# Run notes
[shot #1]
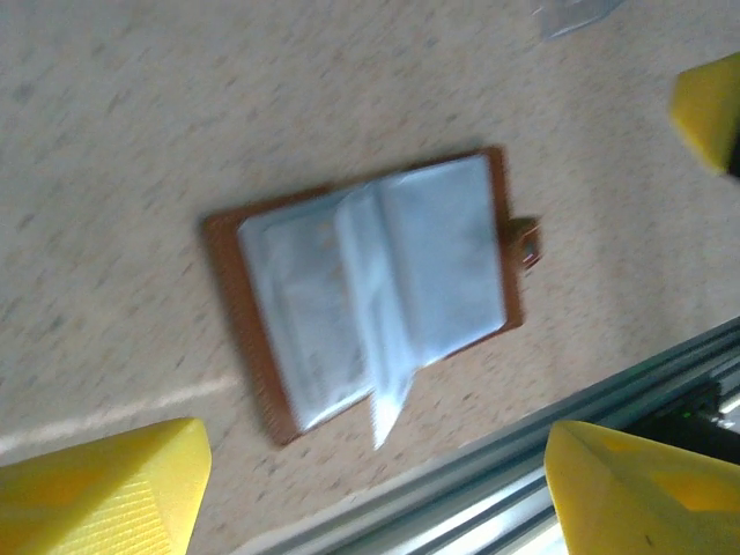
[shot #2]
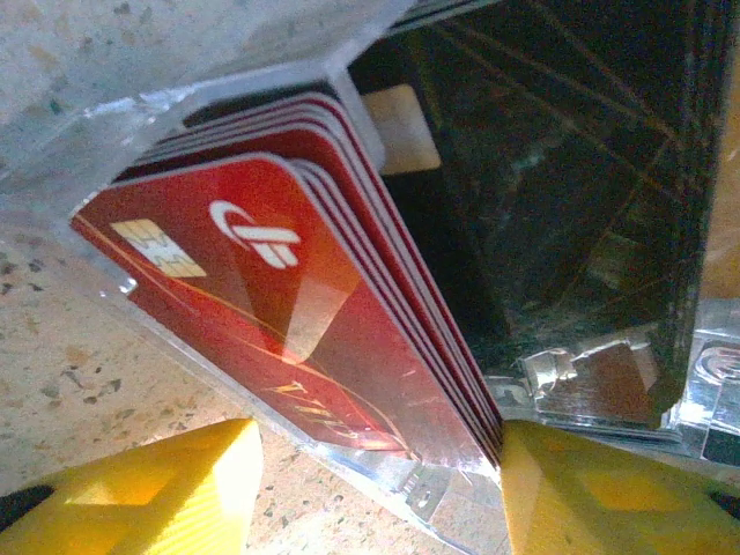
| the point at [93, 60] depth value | 3 inches |
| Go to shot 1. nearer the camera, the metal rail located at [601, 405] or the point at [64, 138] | The point at [64, 138] |
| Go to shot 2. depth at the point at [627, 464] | 3 inches |
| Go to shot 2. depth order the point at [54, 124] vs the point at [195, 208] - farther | The point at [54, 124] |
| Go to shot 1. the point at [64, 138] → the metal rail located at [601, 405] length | 15 inches |
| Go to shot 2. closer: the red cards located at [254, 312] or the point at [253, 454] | The red cards located at [254, 312] |
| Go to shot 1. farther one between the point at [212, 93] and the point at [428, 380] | The point at [428, 380] |
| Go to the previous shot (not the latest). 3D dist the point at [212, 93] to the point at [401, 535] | 10 inches |
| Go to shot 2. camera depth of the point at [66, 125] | 3 inches |
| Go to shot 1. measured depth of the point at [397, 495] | 10 inches |
